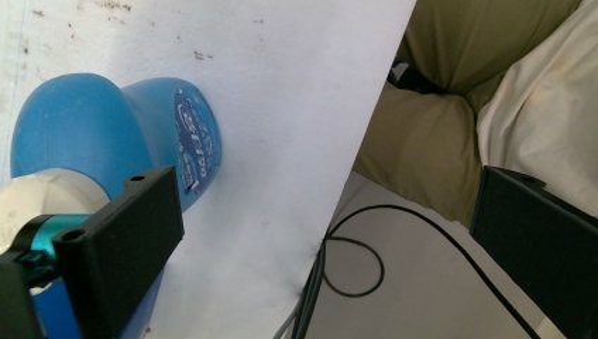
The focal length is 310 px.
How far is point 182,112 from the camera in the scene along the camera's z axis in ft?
0.641

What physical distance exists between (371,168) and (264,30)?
27.0cm

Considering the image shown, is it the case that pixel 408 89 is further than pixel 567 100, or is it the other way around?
pixel 408 89

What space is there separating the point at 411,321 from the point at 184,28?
1.260 metres

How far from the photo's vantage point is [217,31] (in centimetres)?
25.6

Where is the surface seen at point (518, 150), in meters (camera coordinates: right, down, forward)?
(0.257, -0.023, 0.356)

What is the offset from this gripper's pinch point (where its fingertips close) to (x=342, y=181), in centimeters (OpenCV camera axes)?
(3.1, 1.0, 18.5)

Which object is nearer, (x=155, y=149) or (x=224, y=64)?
(x=155, y=149)

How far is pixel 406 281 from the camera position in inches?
43.88

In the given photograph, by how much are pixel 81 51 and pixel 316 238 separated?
0.869 feet

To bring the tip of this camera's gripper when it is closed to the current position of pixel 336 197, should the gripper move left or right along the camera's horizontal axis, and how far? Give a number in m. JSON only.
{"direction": "right", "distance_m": 0.026}

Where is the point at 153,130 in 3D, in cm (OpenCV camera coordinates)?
(-6.6, -1.8, 13.8)

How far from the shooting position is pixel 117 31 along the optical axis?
9.81 inches

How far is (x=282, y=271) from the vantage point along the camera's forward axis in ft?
1.038

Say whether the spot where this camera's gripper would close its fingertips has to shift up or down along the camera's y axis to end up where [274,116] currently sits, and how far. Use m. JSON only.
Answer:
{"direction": "up", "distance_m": 0.050}

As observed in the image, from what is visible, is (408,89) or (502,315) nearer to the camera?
(408,89)

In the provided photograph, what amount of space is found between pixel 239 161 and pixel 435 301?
115.2 centimetres

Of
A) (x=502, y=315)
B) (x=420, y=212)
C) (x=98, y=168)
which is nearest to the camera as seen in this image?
(x=98, y=168)

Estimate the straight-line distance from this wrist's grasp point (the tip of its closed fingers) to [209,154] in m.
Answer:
0.142

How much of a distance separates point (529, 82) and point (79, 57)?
45.9 cm

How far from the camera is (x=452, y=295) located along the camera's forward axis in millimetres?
1150

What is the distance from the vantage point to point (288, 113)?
27.7 cm

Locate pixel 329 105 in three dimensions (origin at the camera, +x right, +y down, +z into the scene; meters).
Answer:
(0.027, -0.058, 0.278)

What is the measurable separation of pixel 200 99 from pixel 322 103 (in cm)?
10.5

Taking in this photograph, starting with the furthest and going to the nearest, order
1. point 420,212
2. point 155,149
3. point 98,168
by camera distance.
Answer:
point 420,212
point 155,149
point 98,168

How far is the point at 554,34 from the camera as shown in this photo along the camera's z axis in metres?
0.339

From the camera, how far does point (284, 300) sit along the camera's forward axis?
1.066 feet
